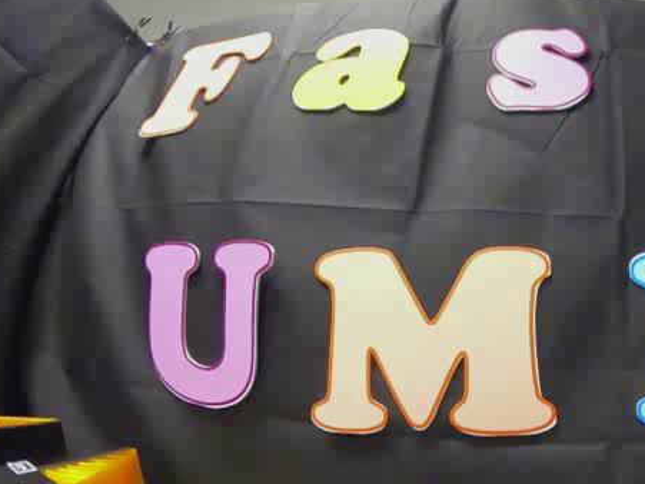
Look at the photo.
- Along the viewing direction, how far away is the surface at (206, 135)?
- Approximately 0.887 meters
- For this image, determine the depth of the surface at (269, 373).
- Approximately 0.685 meters
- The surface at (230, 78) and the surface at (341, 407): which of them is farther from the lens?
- The surface at (230, 78)
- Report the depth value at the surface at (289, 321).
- Approximately 0.702 meters
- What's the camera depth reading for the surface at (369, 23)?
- Approximately 0.956 meters
